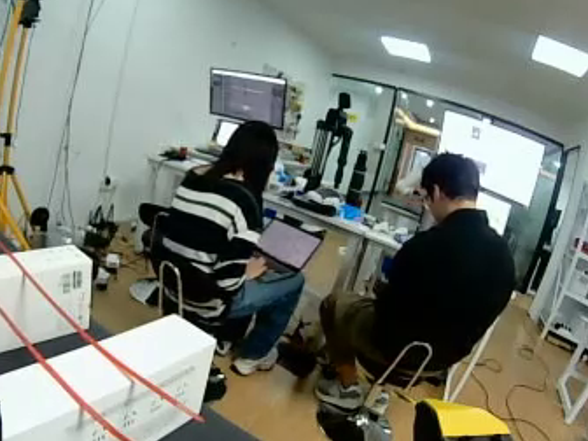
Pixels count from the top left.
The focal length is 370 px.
The camera is separated from point <487, 130> by 1.8 m.
The depth of point <65, 132> is 2.3 m.
Between point <345, 326> and point <494, 382>, the greater distance from the camera belongs to point <494, 382>.
